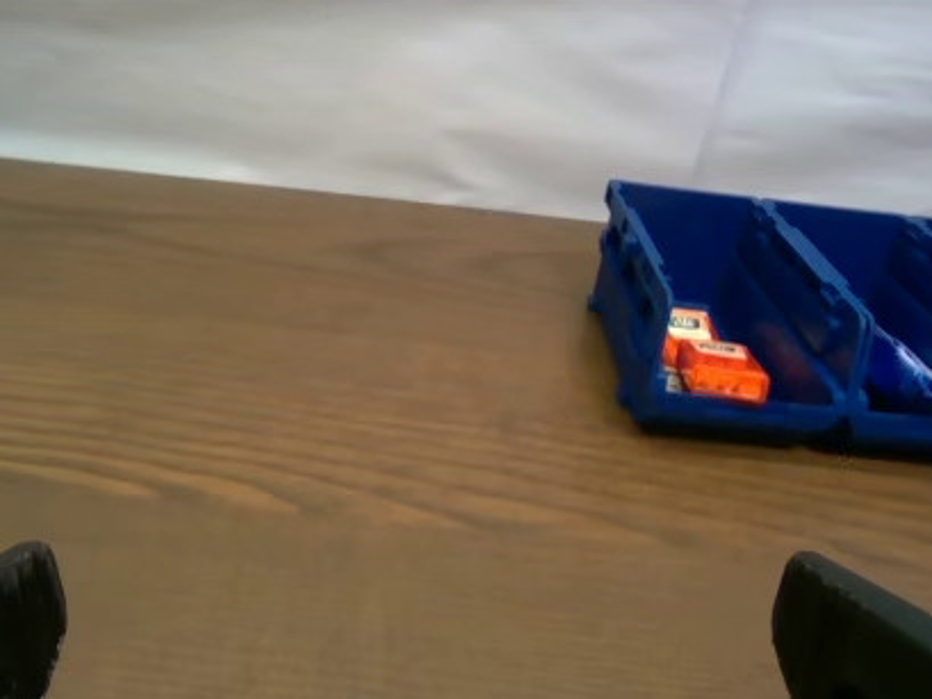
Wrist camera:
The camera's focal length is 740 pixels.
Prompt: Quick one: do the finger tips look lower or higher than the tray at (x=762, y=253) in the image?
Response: lower

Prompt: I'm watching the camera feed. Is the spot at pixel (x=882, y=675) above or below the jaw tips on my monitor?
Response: below

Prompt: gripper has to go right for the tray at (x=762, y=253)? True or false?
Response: true

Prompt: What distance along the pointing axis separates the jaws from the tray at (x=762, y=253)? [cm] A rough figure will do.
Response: 36

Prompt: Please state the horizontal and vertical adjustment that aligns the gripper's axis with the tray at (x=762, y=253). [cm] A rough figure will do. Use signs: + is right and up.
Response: [19, -9]

